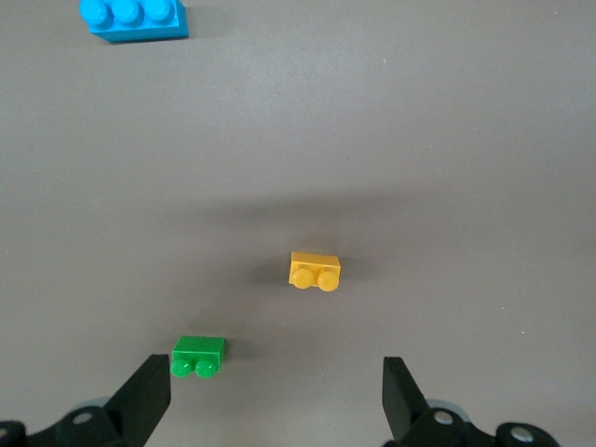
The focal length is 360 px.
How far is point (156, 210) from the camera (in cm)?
46.2
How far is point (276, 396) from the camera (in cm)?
54.0
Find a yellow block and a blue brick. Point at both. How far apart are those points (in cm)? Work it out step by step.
Yellow block: at (318, 270), depth ~ 45.1 cm
Blue brick: at (118, 20), depth ~ 37.2 cm
Gap across the image ~ 34.2 cm
Depth gap = 45.1 - 37.2 = 7.9 cm
Total distance = sqrt(gap across the image**2 + depth gap**2) = sqrt(34.2**2 + 7.9**2) = 35.1 cm
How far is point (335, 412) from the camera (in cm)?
55.2
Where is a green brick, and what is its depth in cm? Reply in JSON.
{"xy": [199, 354], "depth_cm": 47.6}
